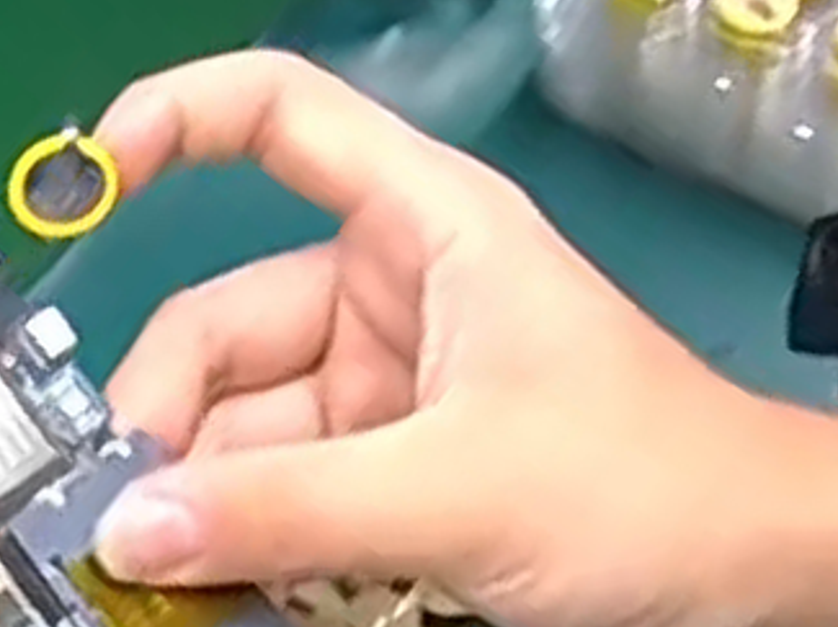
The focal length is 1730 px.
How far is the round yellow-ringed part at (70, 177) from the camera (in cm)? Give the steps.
Edges: (69, 124), (69, 242)
True span ≈ 2.2 cm
Span in pixels = 242 - 124 = 118 px
Depth = focal length · true span / span in pixels = 1730 · 2.2 / 118 = 32.3 cm
